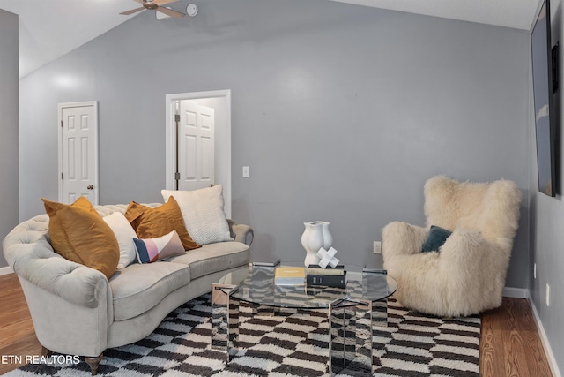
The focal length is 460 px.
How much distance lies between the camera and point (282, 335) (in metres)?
2.89

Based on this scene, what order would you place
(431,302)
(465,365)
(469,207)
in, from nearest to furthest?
(465,365) < (431,302) < (469,207)

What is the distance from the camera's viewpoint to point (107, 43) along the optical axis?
5.49 meters

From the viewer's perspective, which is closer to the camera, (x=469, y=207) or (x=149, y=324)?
(x=149, y=324)

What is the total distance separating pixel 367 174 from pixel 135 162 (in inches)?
107

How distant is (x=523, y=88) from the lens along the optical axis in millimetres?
3869

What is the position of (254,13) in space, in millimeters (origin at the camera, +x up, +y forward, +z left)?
(1809, 4777, 288)

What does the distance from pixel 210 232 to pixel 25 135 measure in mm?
3834

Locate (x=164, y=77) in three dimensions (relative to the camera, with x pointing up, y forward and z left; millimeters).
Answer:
(1254, 5207, 1329)

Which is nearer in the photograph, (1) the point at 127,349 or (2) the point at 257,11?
(1) the point at 127,349

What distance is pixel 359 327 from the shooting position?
8.09 feet

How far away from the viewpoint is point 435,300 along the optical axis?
3197 mm

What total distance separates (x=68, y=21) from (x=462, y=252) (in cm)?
470

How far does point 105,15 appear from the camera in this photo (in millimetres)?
5168

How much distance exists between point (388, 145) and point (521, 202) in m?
1.22

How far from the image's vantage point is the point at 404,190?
13.9 feet

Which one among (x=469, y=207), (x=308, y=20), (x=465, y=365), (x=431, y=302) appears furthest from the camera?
(x=308, y=20)

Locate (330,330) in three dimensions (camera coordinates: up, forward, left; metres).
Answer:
(-0.69, 2.26, -0.24)

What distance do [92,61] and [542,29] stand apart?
4841 mm

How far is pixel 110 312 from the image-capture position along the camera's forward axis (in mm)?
2371

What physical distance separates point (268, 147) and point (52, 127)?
10.2ft

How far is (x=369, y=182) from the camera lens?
4363 mm

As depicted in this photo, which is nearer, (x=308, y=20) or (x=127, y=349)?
(x=127, y=349)
